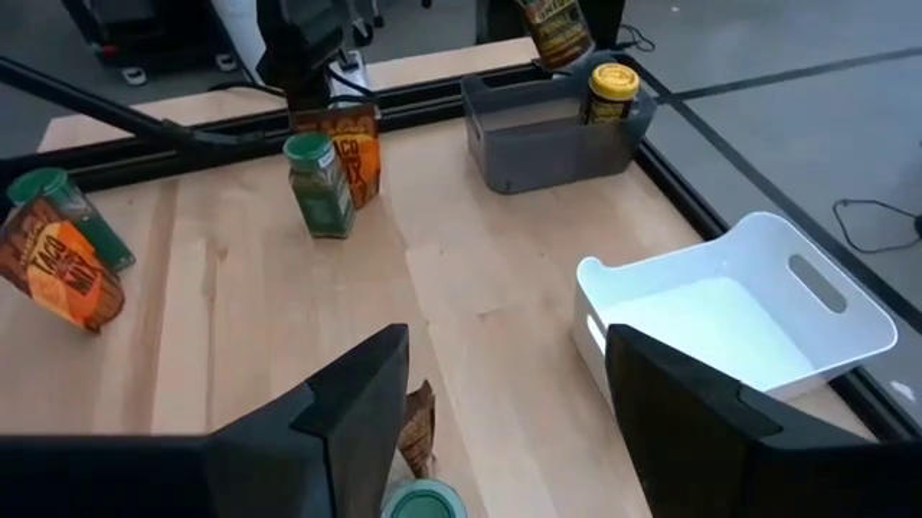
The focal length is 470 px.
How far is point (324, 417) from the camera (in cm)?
6.3
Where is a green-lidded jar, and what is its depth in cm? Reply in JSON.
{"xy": [46, 180], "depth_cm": 40.1}
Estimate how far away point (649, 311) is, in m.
0.424
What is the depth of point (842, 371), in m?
0.330
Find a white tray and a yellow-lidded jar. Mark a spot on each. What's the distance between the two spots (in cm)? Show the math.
White tray: at (782, 328), depth ≈ 40.5 cm
Yellow-lidded jar: at (615, 79), depth ≈ 47.8 cm
Difference across the image ≈ 27.5 cm
Depth difference = 47.8 - 40.5 = 7.3 cm
Straight-line distance = √(difference across the image² + depth difference²) = √(27.5² + 7.3²) = 28.5 cm
